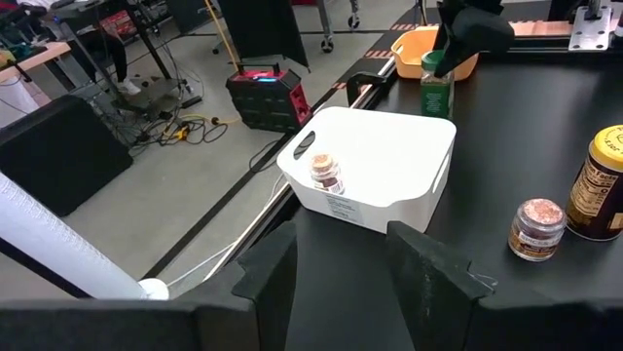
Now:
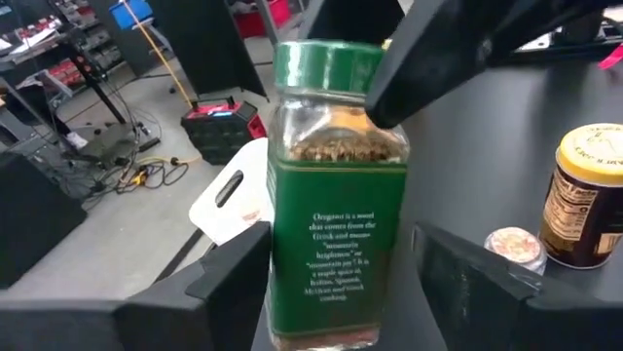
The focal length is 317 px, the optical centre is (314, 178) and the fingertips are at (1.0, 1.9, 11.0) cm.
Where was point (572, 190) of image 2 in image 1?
[598, 174]
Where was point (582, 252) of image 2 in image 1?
[597, 226]
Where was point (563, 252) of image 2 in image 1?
[580, 224]
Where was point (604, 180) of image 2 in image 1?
out of view
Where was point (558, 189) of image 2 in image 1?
[586, 173]
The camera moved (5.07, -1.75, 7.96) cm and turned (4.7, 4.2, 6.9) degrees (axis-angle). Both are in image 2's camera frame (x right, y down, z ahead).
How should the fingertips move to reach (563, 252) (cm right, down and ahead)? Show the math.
In image 1: (580, 224)
Lens distortion: small
With the camera's turn undone = (580, 224) rotated by (-4.7, -4.2, -6.9) degrees = (550, 218)
Parallax in y = 218 − 252 = -34 px
Pixels from centre = 218 − 178 = 40 px
Depth = (focal length × move down − pixels from centre × move ahead) ÷ parallax = (317 × (-1.75) − 40 × 7.96) ÷ (-34) = (-554.75 − 318.4) ÷ (-34) = -873.15 ÷ (-34) = 25.7 cm
Right of the camera ≈ 20.5 cm
Down from the camera ≈ 6.0 cm
From the fingertips = (right, down, depth) − fingertips = (20.5, 6.0, 25.7) − (1.0, 1.9, 11.0) = (19.5, 4.1, 14.7) cm
Between the fingers? no
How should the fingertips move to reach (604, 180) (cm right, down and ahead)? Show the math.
In image 1: out of view, so can't triangulate
Depth ≈ 19.7 cm
Right of the camera ≈ 18.3 cm
Down from the camera ≈ 0.1 cm
From the fingertips = (right, down, depth) − fingertips = (18.3, 0.1, 19.7) − (1.0, 1.9, 11.0) = (17.3, -1.8, 8.7) cm
Between the fingers? no
